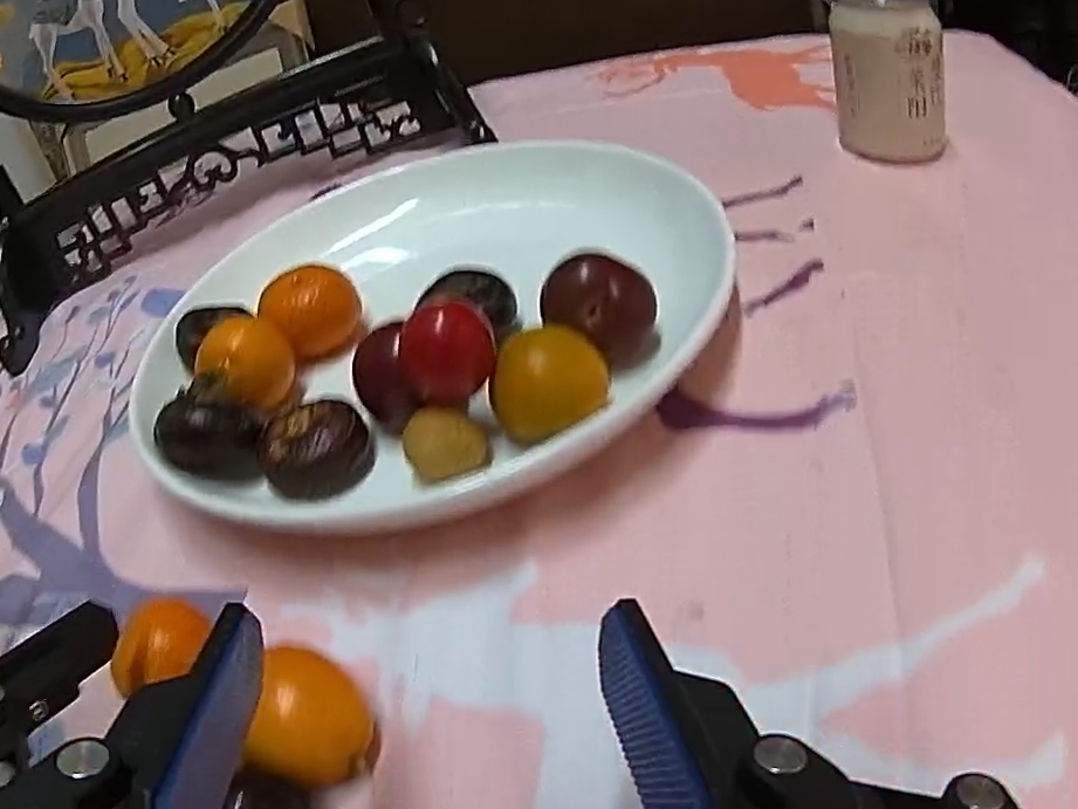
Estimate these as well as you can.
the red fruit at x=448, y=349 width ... 1.2 inches
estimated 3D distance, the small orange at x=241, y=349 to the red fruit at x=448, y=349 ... 3.8 inches
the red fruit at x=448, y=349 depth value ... 8.4 inches
